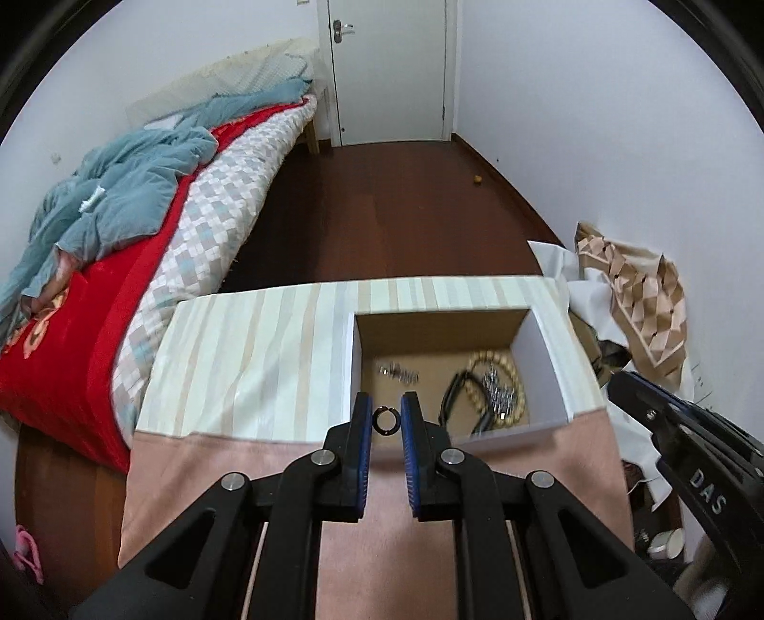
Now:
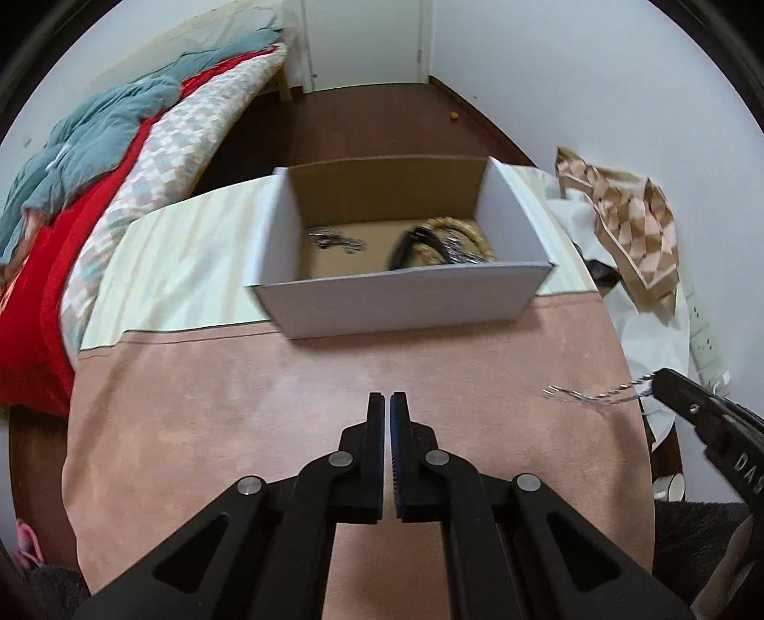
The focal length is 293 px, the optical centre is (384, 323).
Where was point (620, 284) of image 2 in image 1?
[630, 363]
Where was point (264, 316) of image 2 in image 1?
hidden
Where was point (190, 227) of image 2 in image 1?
[248, 329]
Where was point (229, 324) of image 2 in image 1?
[303, 442]
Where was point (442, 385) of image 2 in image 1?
hidden
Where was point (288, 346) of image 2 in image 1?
hidden
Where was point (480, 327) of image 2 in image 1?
[509, 451]
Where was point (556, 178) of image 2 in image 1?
[575, 256]
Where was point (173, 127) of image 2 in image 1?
[212, 192]
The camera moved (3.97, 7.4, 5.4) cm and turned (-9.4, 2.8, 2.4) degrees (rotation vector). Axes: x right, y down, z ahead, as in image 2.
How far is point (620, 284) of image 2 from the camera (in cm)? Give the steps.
Same point in image 1: (630, 363)
Lens distortion: too large to triangulate
Estimated depth ~ 51.2 cm
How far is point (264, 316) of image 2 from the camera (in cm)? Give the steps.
Same point in image 1: hidden, so can't triangulate
Estimated depth ~ 21.9 cm
